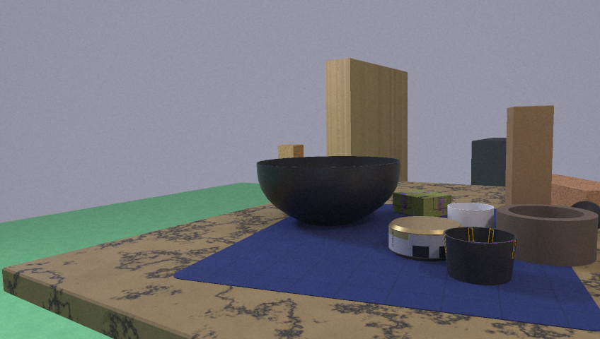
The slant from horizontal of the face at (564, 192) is 90 deg.
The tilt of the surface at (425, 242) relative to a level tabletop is 90 deg.
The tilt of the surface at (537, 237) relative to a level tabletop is 90 deg.
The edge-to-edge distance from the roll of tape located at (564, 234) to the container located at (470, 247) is 4.1 cm.
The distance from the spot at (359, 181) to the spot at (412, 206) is 17.0 cm.
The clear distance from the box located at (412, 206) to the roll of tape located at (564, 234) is 16.3 cm.
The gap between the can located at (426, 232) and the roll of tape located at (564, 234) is 4.0 cm.
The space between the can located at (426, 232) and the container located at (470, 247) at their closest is 1.5 cm.
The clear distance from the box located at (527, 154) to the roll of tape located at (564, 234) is 3.2 cm.
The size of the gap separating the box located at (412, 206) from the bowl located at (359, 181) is 3.2 cm.
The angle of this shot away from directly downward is 85 deg.
